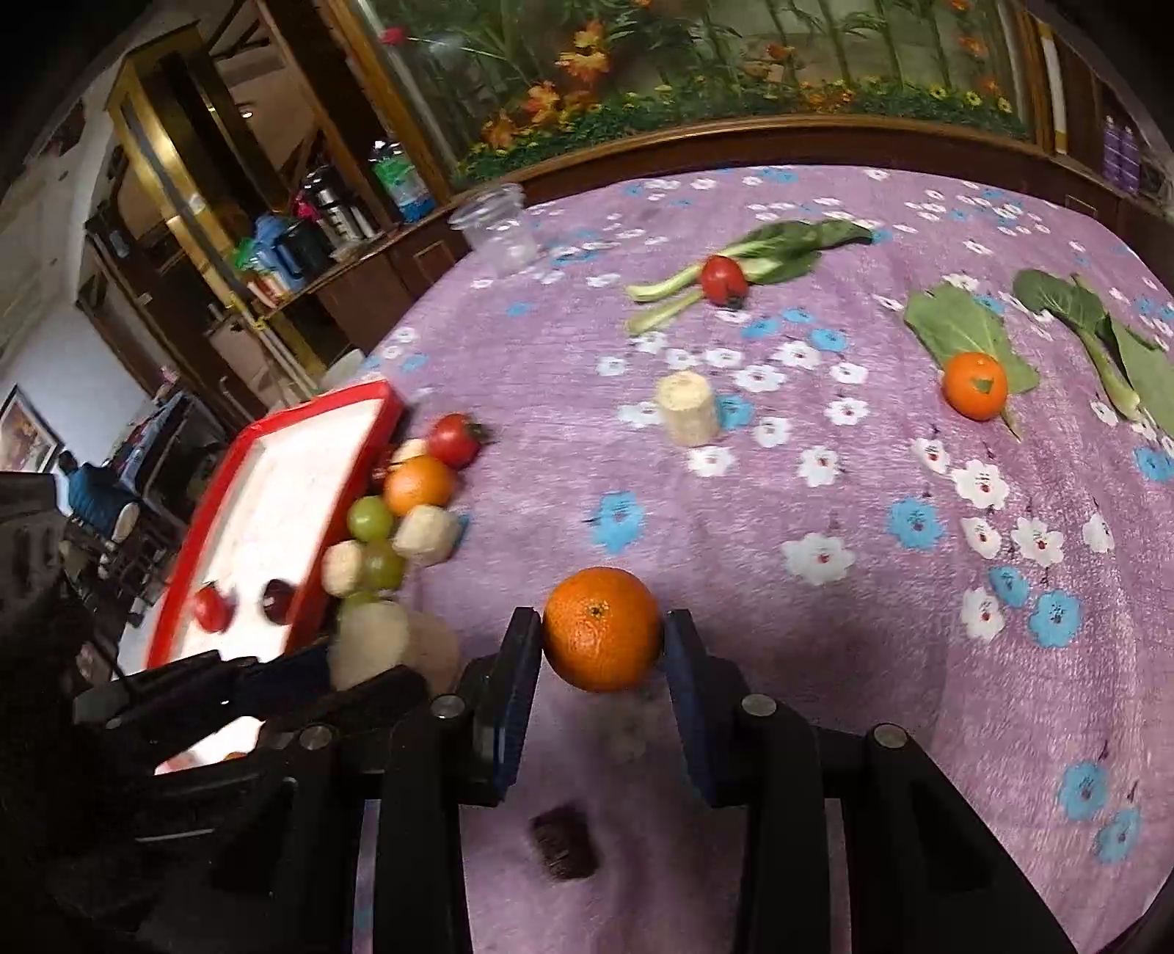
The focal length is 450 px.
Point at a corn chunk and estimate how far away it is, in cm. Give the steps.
Location: (688, 408)
Endpoints: (679, 371), (695, 447)
Span in the image = √((695 - 679)² + (447 - 371)²) = 78 px
True span ≈ 3.4 cm
Depth = focal length · true span / span in the image = 450 · 3.4 / 78 = 19.6 cm
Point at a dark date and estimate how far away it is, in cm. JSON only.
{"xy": [563, 841], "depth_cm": 11.2}
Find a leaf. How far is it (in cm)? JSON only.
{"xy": [952, 323], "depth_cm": 17.8}
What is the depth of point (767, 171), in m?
0.40
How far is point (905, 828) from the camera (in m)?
0.04
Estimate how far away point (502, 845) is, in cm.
12.3
